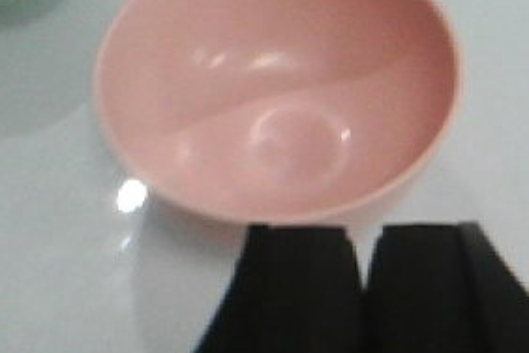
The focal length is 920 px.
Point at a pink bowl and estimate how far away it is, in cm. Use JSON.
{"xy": [280, 76], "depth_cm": 39.4}
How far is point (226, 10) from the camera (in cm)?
39.5
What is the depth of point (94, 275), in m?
0.345
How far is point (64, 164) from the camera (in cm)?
37.8
